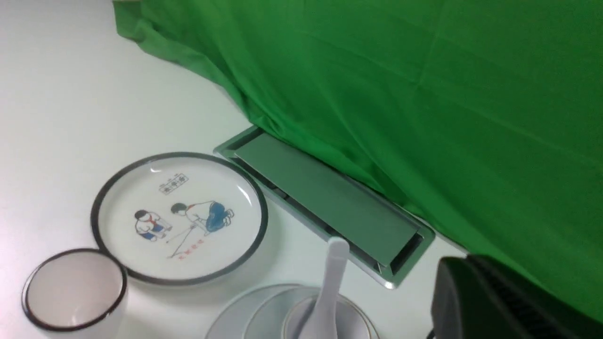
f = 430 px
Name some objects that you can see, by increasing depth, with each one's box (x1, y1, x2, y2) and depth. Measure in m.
1. white spoon: [298, 237, 349, 339], 0.377 m
2. white cup: [22, 249, 127, 339], 0.395 m
3. white plate: [232, 286, 379, 339], 0.401 m
4. white plate: [205, 284, 299, 339], 0.418 m
5. green cloth: [114, 0, 603, 321], 0.457 m
6. white plate: [91, 153, 268, 286], 0.496 m
7. green metal tray: [214, 127, 435, 289], 0.532 m

